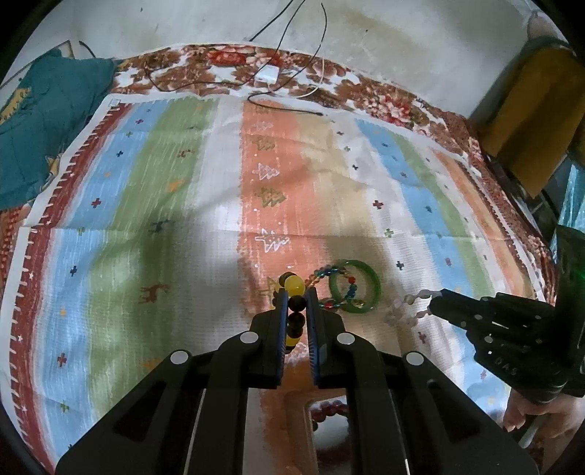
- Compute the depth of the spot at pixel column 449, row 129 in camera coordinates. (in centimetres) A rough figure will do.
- 79 centimetres.
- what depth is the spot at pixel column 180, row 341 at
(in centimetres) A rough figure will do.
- 19 centimetres.
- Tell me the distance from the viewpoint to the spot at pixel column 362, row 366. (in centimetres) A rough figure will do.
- 6 centimetres.
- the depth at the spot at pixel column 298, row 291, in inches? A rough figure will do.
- 5 inches.
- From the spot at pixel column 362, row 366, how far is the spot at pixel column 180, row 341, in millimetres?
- 193 millimetres.
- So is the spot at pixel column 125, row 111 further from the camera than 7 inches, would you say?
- Yes.
